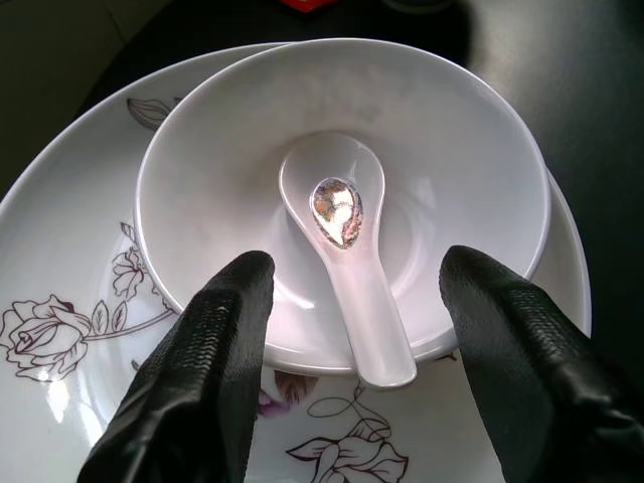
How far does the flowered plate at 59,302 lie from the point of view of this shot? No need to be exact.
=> 15 cm
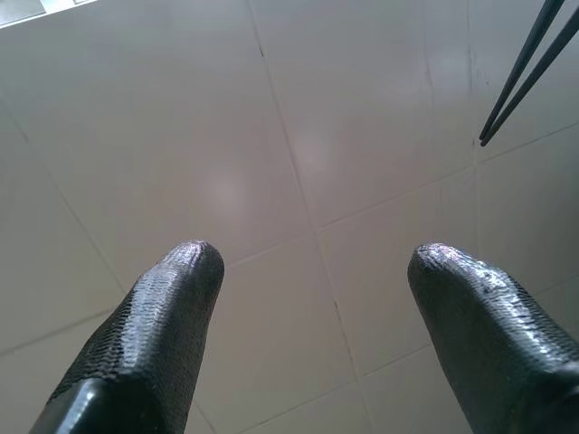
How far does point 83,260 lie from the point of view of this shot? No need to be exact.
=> 33 cm
